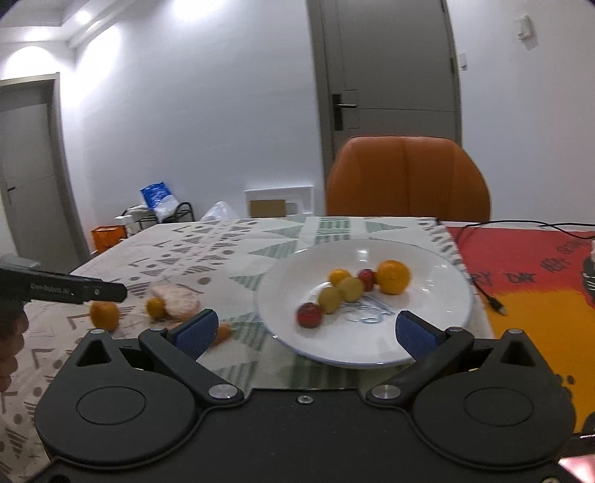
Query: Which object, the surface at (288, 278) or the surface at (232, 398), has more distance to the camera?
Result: The surface at (288, 278)
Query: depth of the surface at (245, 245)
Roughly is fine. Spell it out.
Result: Forty-five centimetres
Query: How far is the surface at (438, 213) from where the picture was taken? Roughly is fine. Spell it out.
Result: Seventy-three centimetres
